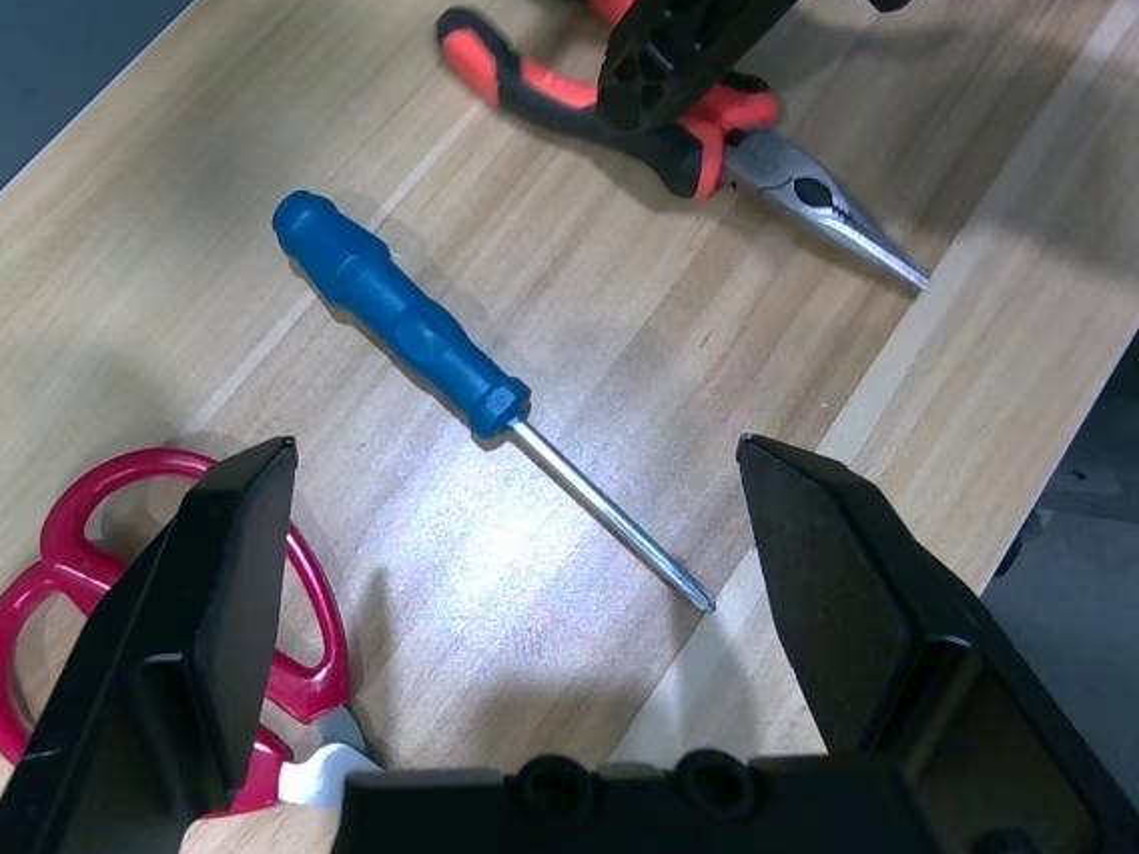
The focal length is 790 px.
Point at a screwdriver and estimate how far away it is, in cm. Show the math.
Location: (343, 259)
Edges: (284, 200), (669, 586)
Apparent span = √((669 - 284)² + (586 - 200)²) = 545 px
Actual span ≈ 14.5 cm
Distance = focal length · actual span / apparent span = 790 · 14.5 / 545 = 21.0 cm
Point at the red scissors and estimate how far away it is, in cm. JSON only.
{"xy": [71, 570], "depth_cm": 19.6}
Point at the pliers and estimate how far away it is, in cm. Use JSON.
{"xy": [722, 145], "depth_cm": 22.2}
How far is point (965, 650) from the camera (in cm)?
7.8
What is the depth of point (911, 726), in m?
0.085
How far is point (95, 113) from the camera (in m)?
0.239
